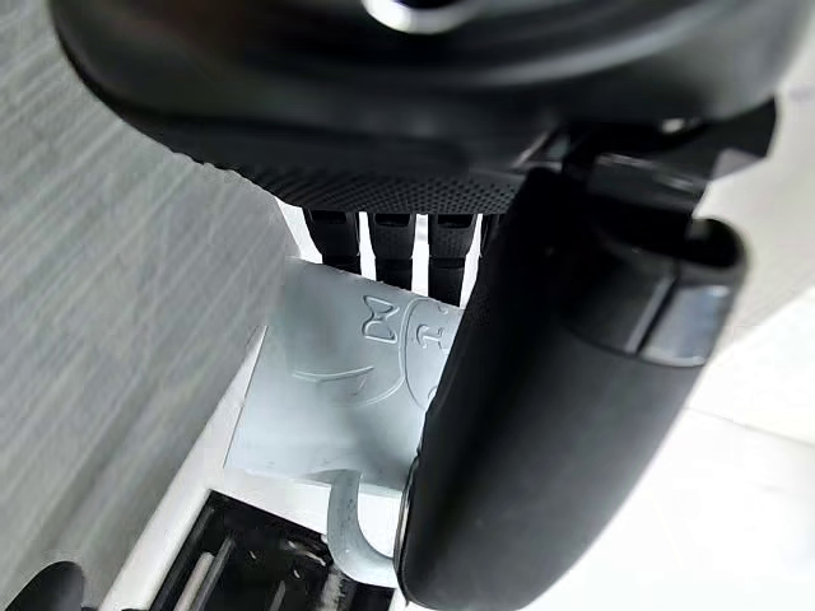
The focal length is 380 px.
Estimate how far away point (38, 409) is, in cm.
71.9
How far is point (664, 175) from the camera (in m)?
0.044
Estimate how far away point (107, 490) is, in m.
0.906
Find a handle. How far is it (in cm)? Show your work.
Position in the image: (347, 527)
Endpoints: (332, 482), (372, 584)
Span in the image = sqrt((372 - 332)^2 + (584 - 482)^2) = 110 px
Real span ≈ 2.7 cm
Distance from the camera = focal length * real span / span in the image = 380 * 2.7 / 110 = 9.3 cm
